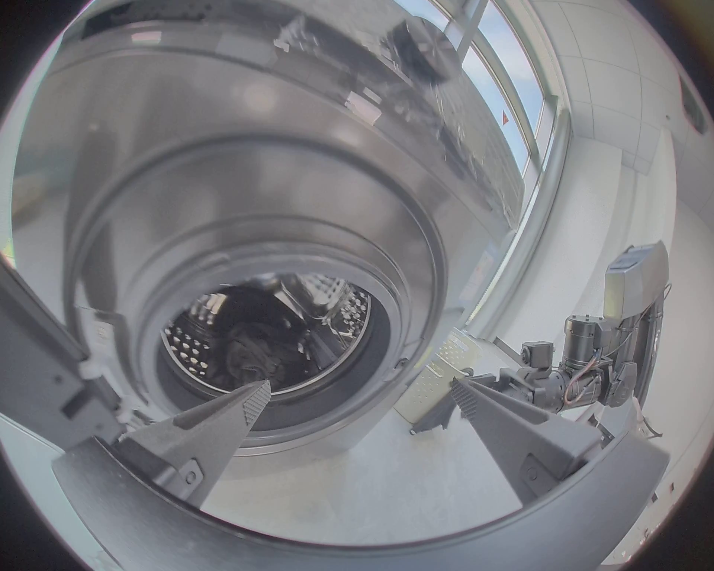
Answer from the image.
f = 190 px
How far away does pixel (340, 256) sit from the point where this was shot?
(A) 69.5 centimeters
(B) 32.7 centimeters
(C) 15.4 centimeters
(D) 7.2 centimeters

C

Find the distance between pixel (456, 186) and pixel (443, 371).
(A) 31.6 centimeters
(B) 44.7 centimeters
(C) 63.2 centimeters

C

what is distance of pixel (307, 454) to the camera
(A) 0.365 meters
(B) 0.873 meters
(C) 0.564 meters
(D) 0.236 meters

A

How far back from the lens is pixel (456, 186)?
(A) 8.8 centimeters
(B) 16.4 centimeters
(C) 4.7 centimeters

B

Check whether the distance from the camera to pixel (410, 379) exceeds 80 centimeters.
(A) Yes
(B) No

B

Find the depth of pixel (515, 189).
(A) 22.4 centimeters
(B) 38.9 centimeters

A

